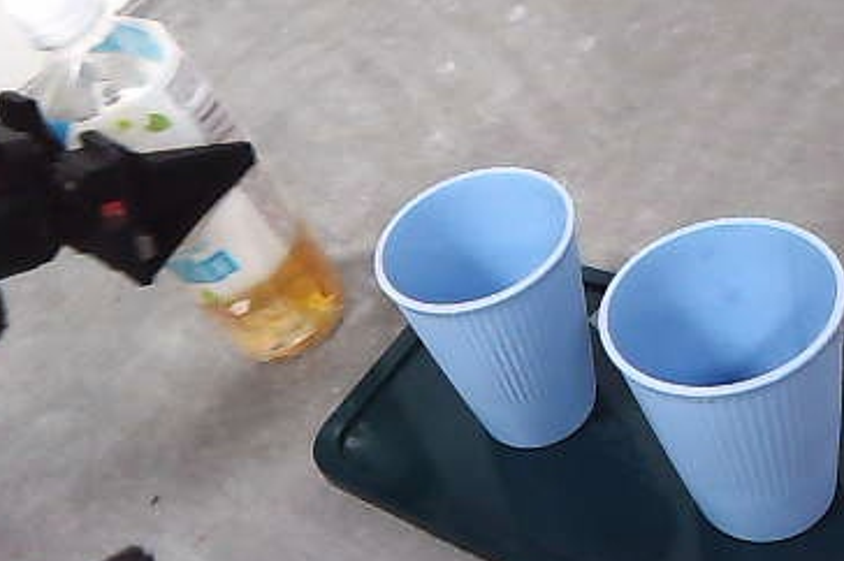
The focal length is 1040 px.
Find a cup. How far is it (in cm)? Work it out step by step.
Position in the image: (719, 318)
Edge pixels: (714, 523), (725, 222)
Span in the image = sqrt((725 - 714)^2 + (523 - 222)^2) = 301 px
Real span ≈ 11.6 cm
Distance from the camera = focal length * real span / span in the image = 1040 * 11.6 / 301 = 40.1 cm
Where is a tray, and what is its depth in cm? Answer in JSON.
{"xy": [587, 515], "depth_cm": 43.8}
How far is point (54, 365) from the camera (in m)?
0.62
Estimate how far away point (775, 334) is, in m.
0.40
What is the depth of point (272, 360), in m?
0.57
